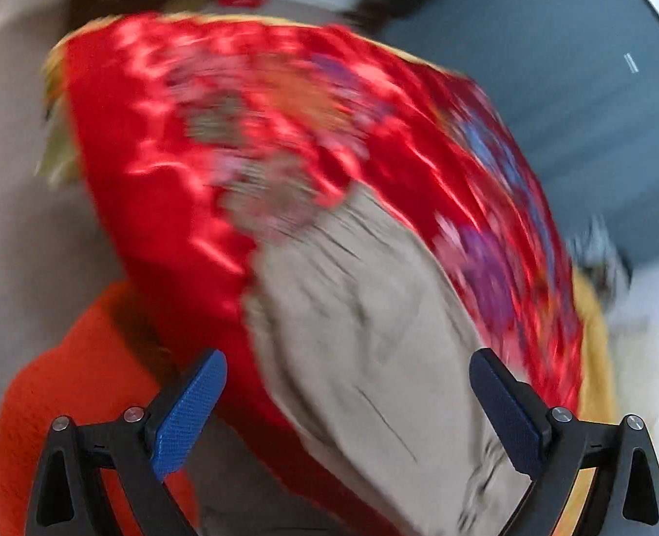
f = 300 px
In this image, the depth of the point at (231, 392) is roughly 16.9 cm.
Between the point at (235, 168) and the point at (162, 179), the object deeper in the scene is the point at (235, 168).
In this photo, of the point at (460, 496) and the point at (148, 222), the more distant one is the point at (460, 496).
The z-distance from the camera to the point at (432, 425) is 21.6 cm.
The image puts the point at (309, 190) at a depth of 24.7 cm.
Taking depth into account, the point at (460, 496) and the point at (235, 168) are 36.7 cm apart.
